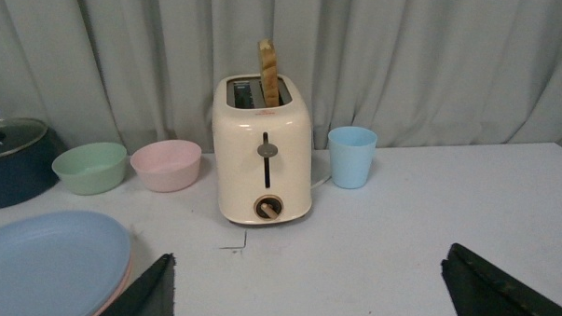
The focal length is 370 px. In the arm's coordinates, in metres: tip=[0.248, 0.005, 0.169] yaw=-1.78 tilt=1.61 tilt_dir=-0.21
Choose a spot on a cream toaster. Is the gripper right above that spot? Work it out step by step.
Cream toaster: at (262, 144)
Spot straight below the gripper: below the image
Error right in the image ≈ -0.014 m
Error up in the image ≈ 0.327 m
Image right, in the arm's axes = (cos(yaw), sin(yaw)) = (cos(-1.78), sin(-1.78)) = (-0.208, -0.978)
Image up, in the arm's axes = (-sin(yaw), cos(yaw)) = (0.978, -0.208)
Move = error right × image right + error up × image up = -0.014 × (-0.208, -0.978) + 0.327 × (0.978, -0.208) = (0.323, -0.054) m
New position = tip + move = (0.248, 0.005) + (0.323, -0.054) = (0.571, -0.049) m
Length of the move = √(0.323² + (-0.054)²) = 0.327 m
Lined up (within 0.02 m)? 0.327 ≥ 0.02, so no
